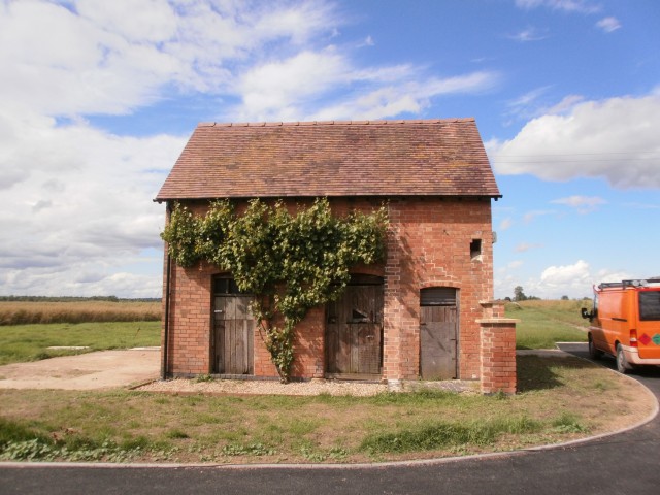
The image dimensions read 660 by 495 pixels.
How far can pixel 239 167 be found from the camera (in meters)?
13.6

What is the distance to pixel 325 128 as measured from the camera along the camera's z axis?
14.8 metres

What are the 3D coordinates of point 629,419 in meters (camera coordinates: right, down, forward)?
(4.85, 2.78, 8.14)

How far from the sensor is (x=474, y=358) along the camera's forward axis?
461 inches

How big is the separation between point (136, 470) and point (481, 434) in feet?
14.7

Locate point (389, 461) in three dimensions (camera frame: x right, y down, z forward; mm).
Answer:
(724, 2614, 6137)

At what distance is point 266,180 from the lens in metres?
13.0

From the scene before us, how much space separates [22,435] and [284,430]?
361cm

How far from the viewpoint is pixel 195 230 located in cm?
1225

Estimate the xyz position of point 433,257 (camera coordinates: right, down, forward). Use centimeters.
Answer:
(249, 24, 1209)

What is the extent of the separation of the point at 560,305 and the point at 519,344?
36.1 metres

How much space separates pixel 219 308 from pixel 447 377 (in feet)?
19.1

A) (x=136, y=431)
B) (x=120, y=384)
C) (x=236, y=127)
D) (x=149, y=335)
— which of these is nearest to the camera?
(x=136, y=431)

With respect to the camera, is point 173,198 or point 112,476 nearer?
point 112,476

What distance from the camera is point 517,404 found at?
9086 mm

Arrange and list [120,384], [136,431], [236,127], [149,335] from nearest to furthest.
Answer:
[136,431]
[120,384]
[236,127]
[149,335]

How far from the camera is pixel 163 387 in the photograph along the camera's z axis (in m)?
11.5

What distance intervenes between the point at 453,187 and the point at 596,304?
726cm

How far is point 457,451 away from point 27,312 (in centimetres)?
3297

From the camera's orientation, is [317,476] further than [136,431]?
No

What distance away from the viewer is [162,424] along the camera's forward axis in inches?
315

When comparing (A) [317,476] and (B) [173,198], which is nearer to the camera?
(A) [317,476]

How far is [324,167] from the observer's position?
1330 cm
